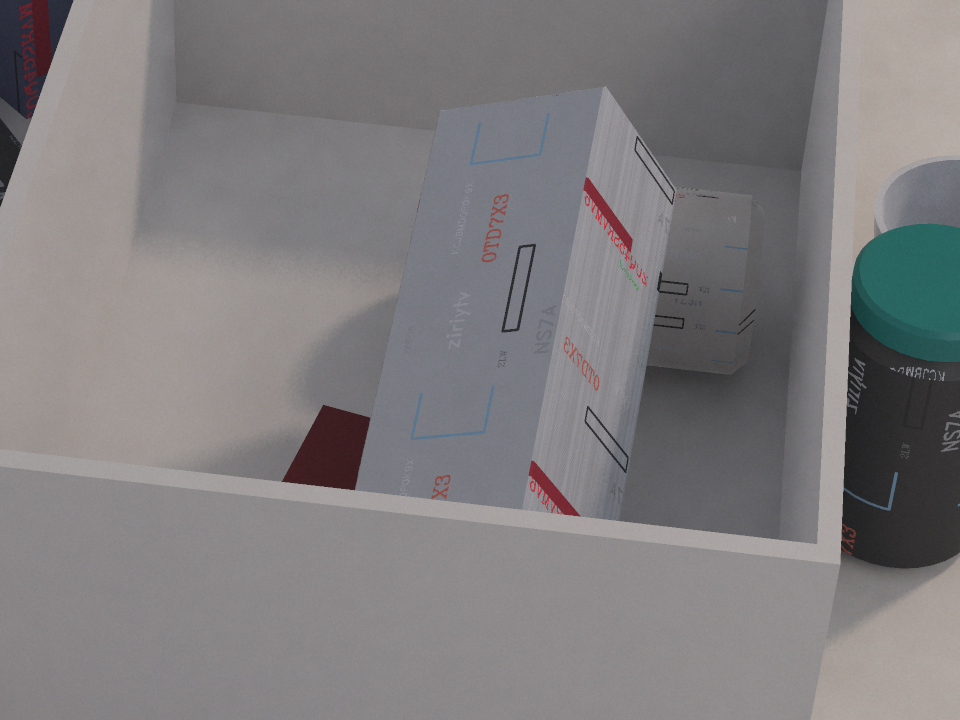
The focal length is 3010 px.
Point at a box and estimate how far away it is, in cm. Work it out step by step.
Pixel: (524, 310)
Edge pixels: (403, 275), (654, 319)
Size in the image = √((654 − 403)² + (319 − 275)²) = 255 px
Real size ≈ 9.9 cm
Distance = focal length × real size / size in the image = 3010 × 9.9 / 255 = 116.9 cm
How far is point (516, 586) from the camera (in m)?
0.981
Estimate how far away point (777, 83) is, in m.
1.322
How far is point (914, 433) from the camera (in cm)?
112.7
